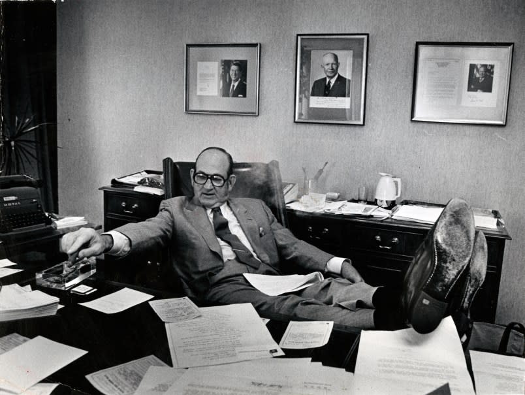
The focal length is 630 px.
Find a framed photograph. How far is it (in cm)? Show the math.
Position in the image: (461, 81)
Opposite edges: (413, 87), (510, 78)
Size in the image = sqrt((510 - 413)**2 + (87 - 78)**2) = 97 px
Physical size ~ 52.0 cm
Depth = focal length * physical size / size in the image = 630 * 52.0 / 97 = 337.7 cm
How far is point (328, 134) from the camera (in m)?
3.737
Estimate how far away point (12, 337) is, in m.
3.046
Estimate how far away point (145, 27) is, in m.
3.752
